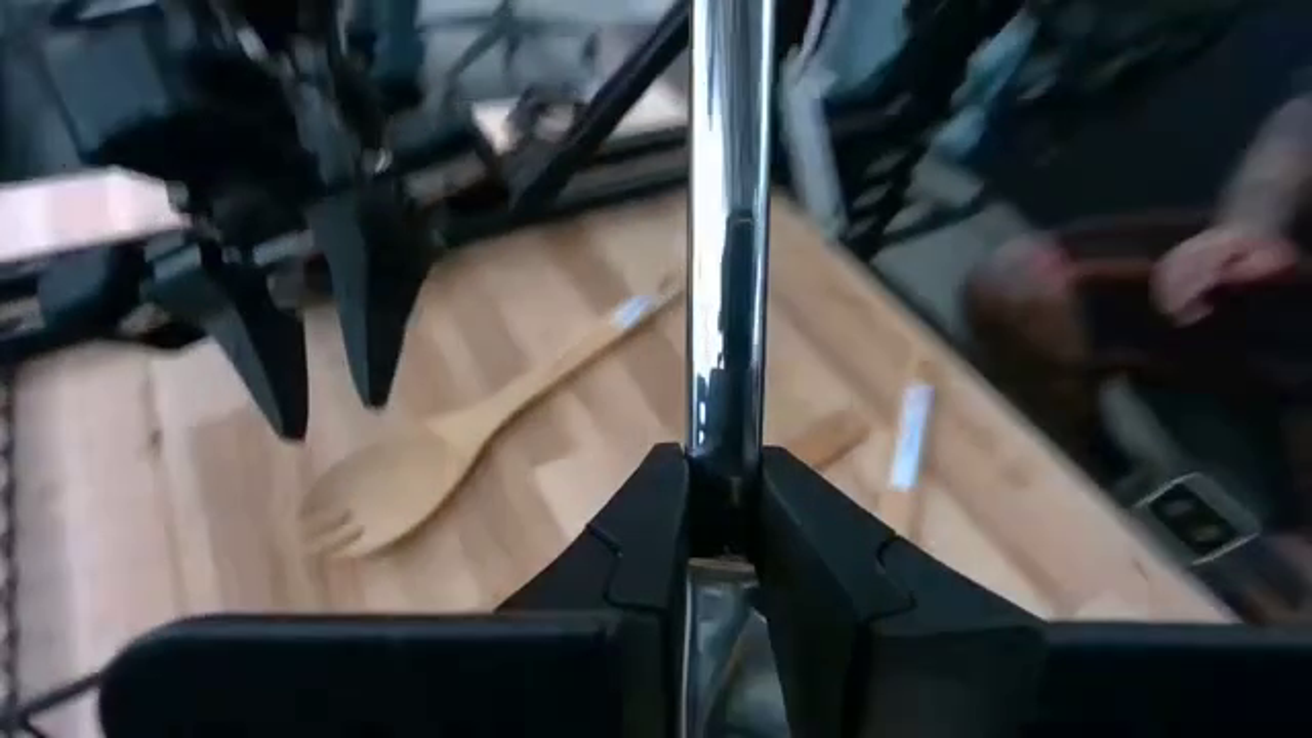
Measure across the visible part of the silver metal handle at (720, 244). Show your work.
Real span ≈ 1.1 cm
Edge pixels: (689, 244), (767, 246)
Span in the image = √((767 − 689)² + (246 − 244)²) = 78 px
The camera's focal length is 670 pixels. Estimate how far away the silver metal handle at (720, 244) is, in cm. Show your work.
Distance from the camera = focal length × real span ÷ span in the image = 670 × 1.1 ÷ 78 = 9.4 cm
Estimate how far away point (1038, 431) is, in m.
0.464
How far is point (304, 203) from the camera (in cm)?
25.6
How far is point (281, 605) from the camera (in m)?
0.325
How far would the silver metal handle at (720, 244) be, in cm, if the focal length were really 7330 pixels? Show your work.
Distance from the camera = focal length × real span ÷ span in the image = 7330 × 1.1 ÷ 78 = 103.4 cm
